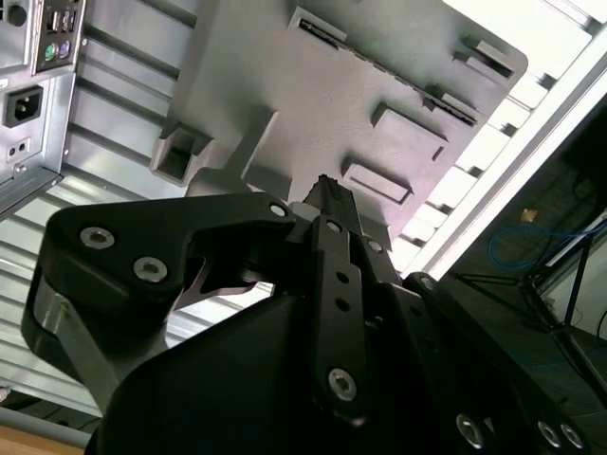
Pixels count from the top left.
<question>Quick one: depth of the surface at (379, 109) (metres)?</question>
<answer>about 0.275 metres</answer>
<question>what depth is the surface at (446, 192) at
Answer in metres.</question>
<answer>about 0.316 metres</answer>
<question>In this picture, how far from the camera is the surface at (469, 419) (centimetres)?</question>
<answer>about 7.0 centimetres</answer>
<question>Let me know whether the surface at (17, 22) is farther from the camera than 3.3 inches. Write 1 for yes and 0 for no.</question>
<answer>1</answer>
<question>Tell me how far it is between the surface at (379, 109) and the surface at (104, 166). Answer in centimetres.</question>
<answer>about 23.4 centimetres</answer>
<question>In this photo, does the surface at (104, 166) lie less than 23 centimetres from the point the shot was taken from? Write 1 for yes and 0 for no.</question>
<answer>0</answer>
